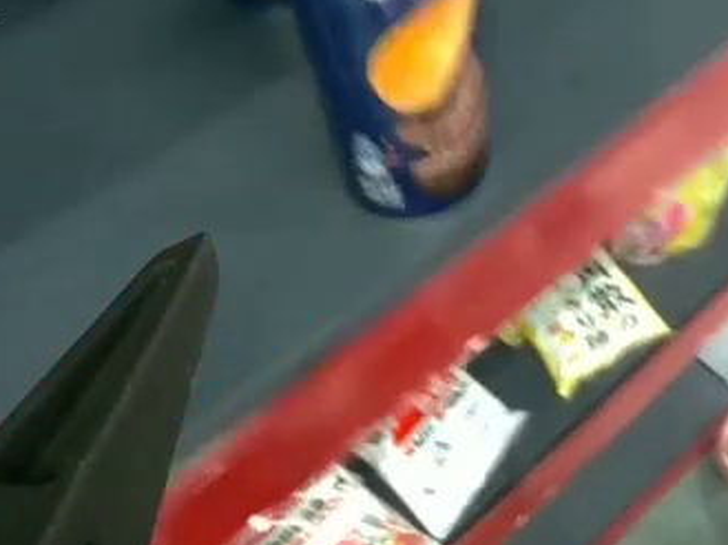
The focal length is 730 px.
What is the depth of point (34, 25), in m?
0.409
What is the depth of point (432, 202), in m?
0.291
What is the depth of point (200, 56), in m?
0.376
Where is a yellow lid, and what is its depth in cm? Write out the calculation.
Pixel: (417, 54)
Edges: (382, 99), (474, 6)
Size in the image = sqrt((474 - 382)**2 + (99 - 6)**2) = 131 px
Physical size ~ 4.3 cm
Distance from the camera = focal length * physical size / size in the image = 730 * 4.3 / 131 = 24.0 cm
